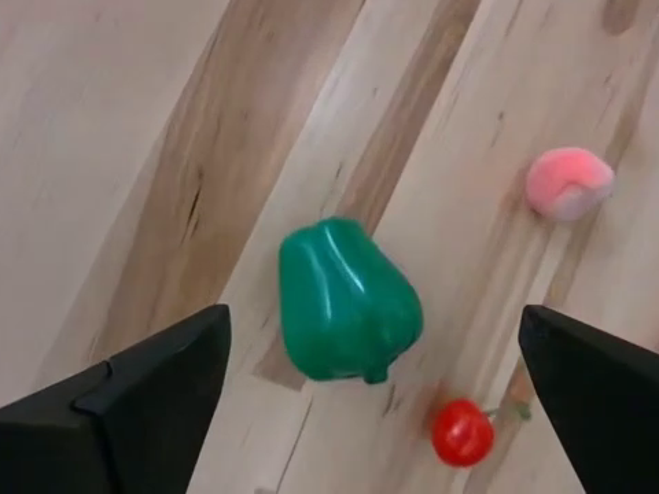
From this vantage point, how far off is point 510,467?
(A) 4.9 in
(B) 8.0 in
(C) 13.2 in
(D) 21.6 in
B
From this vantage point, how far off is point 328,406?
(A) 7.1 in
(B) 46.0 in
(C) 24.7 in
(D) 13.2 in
A
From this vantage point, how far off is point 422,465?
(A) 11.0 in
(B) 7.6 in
B
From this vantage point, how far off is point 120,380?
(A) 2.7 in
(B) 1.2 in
A
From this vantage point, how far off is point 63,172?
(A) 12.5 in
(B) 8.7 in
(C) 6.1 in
C
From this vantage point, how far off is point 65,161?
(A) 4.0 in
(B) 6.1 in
B
